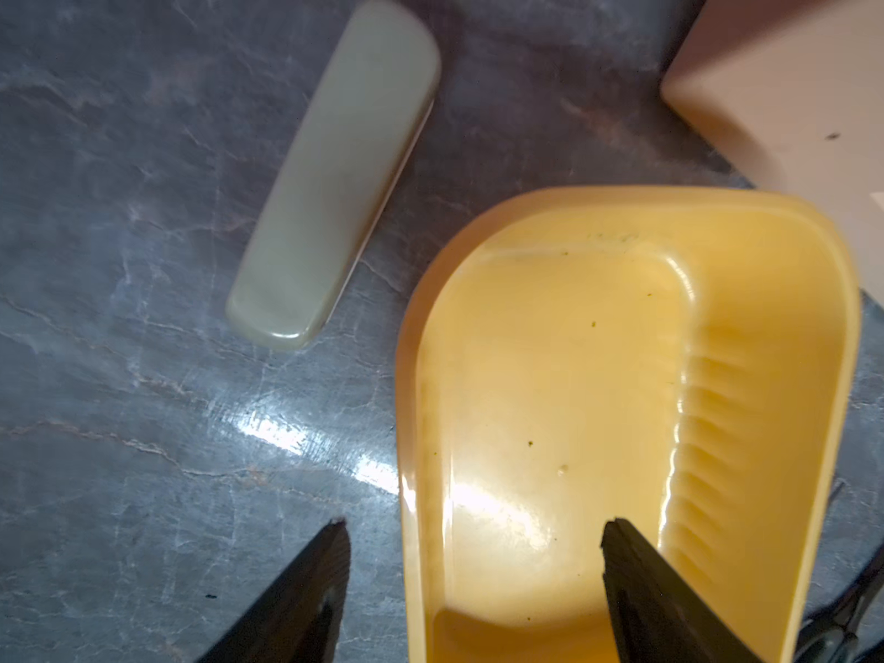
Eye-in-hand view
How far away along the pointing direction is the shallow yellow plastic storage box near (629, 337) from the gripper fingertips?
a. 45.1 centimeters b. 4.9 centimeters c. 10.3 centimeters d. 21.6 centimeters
c. 10.3 centimeters
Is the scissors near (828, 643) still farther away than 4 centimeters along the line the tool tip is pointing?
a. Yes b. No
a. Yes
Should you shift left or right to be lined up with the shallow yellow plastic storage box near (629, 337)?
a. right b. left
a. right
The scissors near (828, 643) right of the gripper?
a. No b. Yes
b. Yes
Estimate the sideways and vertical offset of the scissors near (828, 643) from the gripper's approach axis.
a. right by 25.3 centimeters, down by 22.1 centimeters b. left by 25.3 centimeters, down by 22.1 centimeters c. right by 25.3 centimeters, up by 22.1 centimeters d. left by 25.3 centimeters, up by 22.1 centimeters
a. right by 25.3 centimeters, down by 22.1 centimeters
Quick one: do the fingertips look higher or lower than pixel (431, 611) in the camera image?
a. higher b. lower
a. higher
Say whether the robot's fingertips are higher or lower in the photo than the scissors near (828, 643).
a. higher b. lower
a. higher
